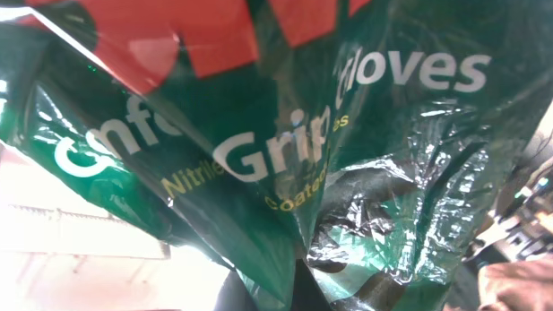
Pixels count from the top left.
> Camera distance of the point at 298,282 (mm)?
around 69 millimeters
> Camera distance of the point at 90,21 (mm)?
around 57 millimeters
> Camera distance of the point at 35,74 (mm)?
around 62 millimeters
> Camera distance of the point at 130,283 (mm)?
around 2227 millimeters
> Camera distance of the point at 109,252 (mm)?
around 1859 millimeters
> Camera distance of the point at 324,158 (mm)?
around 83 millimeters
